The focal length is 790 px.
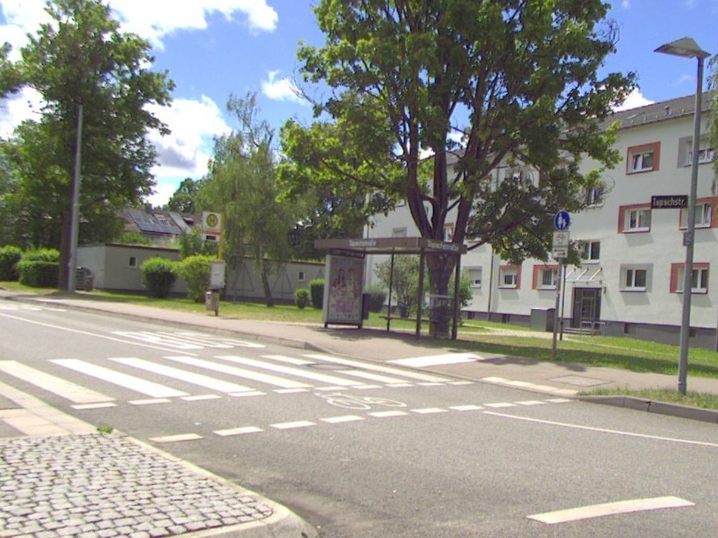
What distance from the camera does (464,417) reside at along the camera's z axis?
29.8ft

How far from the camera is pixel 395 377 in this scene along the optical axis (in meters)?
12.6

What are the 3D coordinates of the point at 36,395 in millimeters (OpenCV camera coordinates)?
(-3756, 1427, 9222)

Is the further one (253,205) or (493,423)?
(253,205)

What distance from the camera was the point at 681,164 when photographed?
3526cm

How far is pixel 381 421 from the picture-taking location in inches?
338

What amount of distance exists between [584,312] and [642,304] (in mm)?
3938

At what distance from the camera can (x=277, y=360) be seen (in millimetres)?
14199

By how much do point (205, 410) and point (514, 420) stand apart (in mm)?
3555

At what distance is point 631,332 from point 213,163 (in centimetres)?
2805

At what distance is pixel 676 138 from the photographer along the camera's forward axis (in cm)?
3549

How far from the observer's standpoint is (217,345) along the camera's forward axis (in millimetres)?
16430

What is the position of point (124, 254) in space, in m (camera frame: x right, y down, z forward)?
(-14.71, -0.84, 49.97)

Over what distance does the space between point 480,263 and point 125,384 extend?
1538 inches

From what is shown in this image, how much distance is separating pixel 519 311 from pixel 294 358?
1240 inches

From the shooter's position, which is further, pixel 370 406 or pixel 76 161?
pixel 76 161

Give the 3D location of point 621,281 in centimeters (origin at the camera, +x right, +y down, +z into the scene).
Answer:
(1280, 60, 3790)

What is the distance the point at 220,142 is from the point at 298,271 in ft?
49.0

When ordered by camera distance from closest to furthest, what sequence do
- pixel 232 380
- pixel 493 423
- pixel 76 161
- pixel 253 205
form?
1. pixel 493 423
2. pixel 232 380
3. pixel 76 161
4. pixel 253 205

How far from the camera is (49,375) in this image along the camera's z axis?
11.0 m

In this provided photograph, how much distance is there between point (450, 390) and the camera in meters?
11.4

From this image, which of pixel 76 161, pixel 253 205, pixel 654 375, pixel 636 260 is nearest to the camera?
pixel 654 375

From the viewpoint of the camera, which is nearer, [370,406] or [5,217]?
[370,406]
